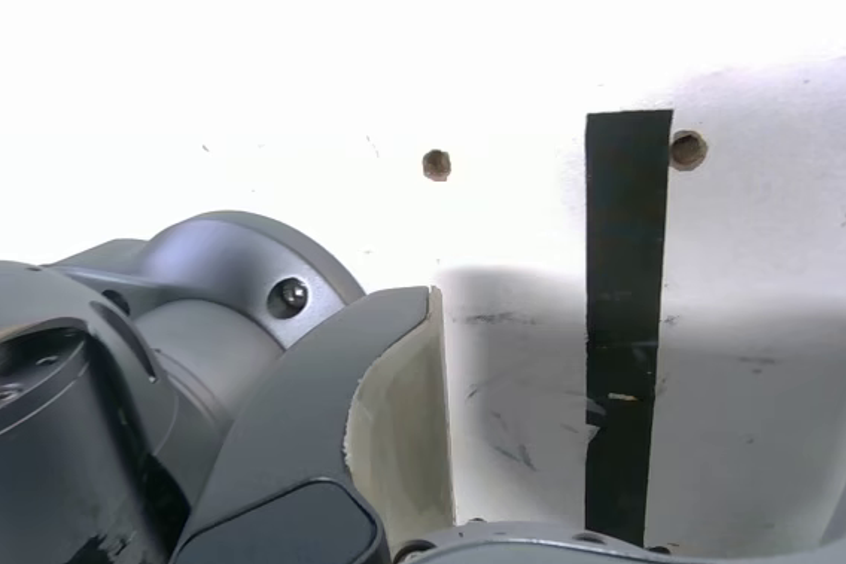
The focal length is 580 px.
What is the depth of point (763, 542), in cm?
18.6
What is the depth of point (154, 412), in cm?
13.4
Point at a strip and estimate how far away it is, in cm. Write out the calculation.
Pixel: (623, 317)
Edges: (586, 323), (658, 328)
Apparent size = √((658 - 586)² + (328 - 323)²) = 72 px
Actual size ≈ 2.0 cm
Depth = focal length · actual size / apparent size = 580 · 2.0 / 72 = 16.1 cm
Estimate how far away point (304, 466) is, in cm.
7.6
